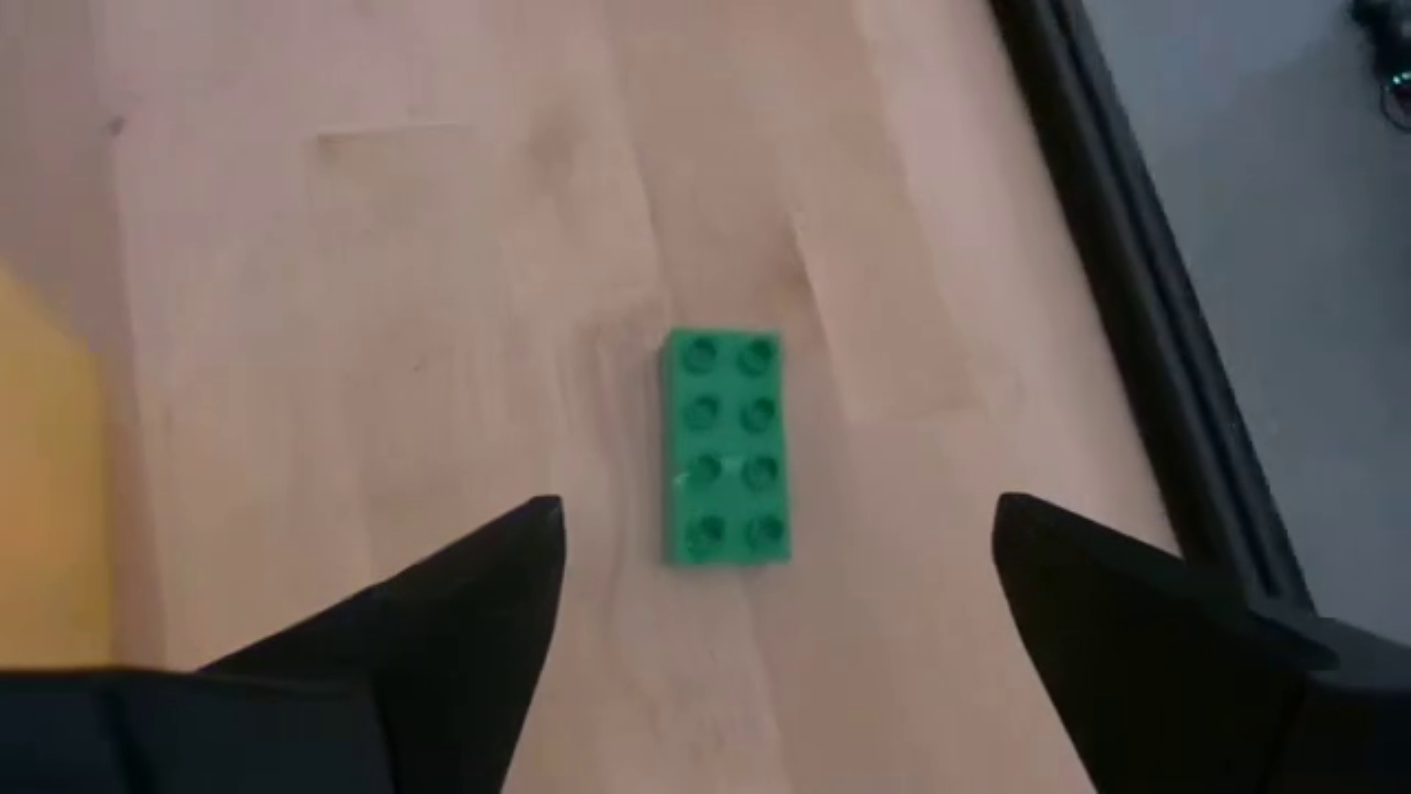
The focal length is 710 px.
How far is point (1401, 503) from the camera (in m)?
0.237
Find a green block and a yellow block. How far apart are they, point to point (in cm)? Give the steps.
Green block: at (722, 365), depth ≈ 18.3 cm
Yellow block: at (60, 647), depth ≈ 14.1 cm
Gap in the image plane ≈ 14.6 cm
Depth gap = 18.3 - 14.1 = 4.2 cm
Distance = sqrt(gap in the image plane^2 + depth gap^2) = sqrt(14.6^2 + 4.2^2) = 15.2 cm
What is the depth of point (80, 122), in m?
0.175
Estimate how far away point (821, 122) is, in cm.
23.3
